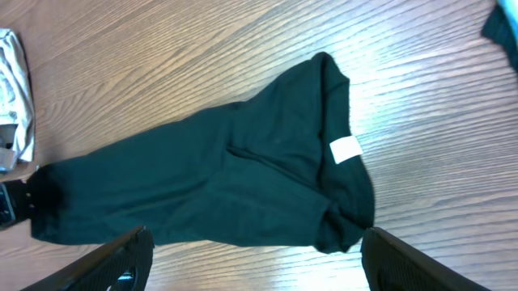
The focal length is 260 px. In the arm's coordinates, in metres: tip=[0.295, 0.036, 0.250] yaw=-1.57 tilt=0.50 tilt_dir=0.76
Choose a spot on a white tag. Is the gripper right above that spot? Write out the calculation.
White tag: pixel (346, 149)
Going straight down, the gripper lands at: (327, 158)
Offset right in the picture ~ 0.022 m
Offset up in the picture ~ 0.013 m
Picture right, in the arm's axes = (cos(yaw), sin(yaw)) = (cos(-1.57), sin(-1.57)) = (0.001, -1.000)
Picture up, in the arm's axes = (-sin(yaw), cos(yaw)) = (1.000, 0.001)
Move = offset right * picture right + offset up * picture up = 0.022 * (0.001, -1.000) + 0.013 * (1.000, 0.001) = (0.013, -0.022) m
New position = tip + move = (0.295, 0.036) + (0.013, -0.022) = (0.308, 0.014) m
Length of the move = sqrt(0.013**2 + (-0.022)**2) = 0.026 m
Lined up (within 0.02 m)? 0.026 >= 0.02, so no
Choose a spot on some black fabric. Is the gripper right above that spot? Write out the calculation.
Black fabric: pixel (497, 31)
Going straight down, the gripper lands at: (327, 158)
Offset right in the picture ~ 0.164 m
Offset up in the picture ~ 0.138 m
Picture right, in the arm's axes = (cos(yaw), sin(yaw)) = (cos(-1.57), sin(-1.57)) = (0.001, -1.000)
Picture up, in the arm's axes = (-sin(yaw), cos(yaw)) = (1.000, 0.001)
Move = offset right * picture right + offset up * picture up = 0.164 * (0.001, -1.000) + 0.138 * (1.000, 0.001) = (0.138, -0.164) m
New position = tip + move = (0.295, 0.036) + (0.138, -0.164) = (0.433, -0.128) m
Length of the move = sqrt(0.138**2 + (-0.164)**2) = 0.214 m
Lined up (within 0.02 m)? 0.214 >= 0.02, so no
